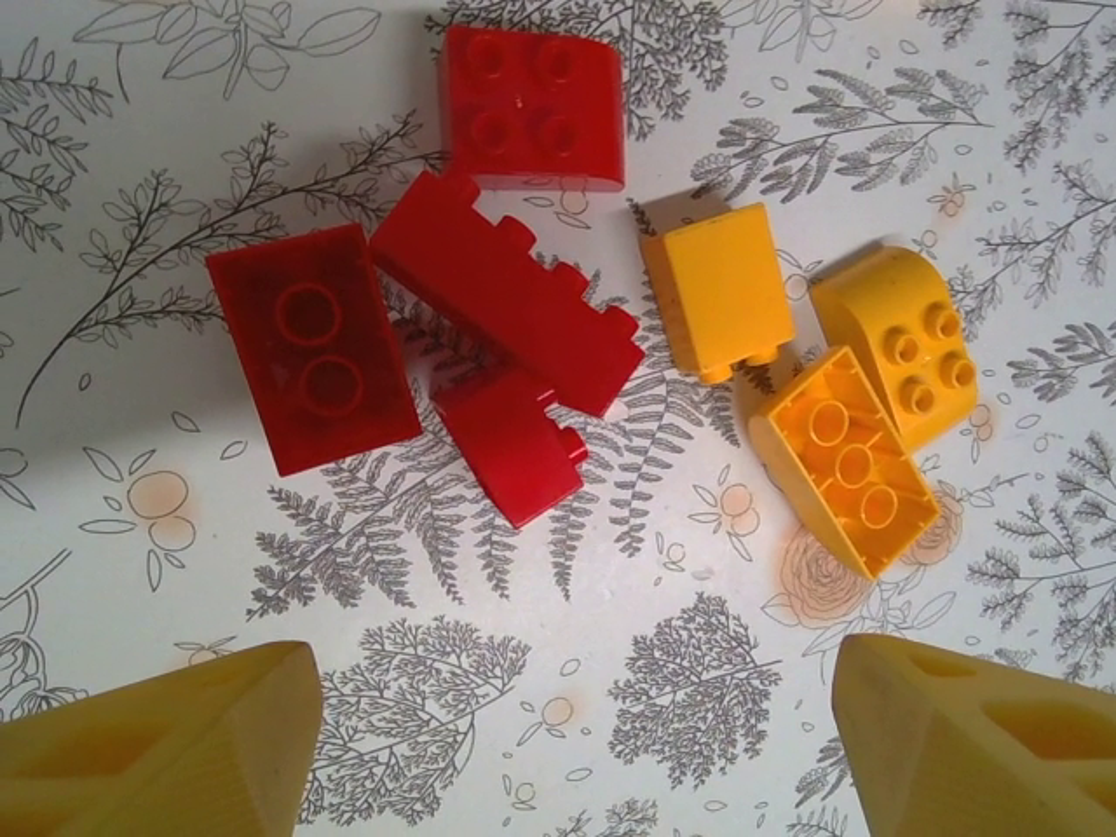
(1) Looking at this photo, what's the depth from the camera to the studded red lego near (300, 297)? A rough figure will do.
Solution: The depth is 144 mm.
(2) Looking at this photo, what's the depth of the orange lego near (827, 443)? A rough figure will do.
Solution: The depth is 189 mm.
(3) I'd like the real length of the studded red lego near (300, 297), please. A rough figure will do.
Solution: 47 mm, roughly.
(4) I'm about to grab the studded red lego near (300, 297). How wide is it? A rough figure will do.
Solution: About 31 mm.
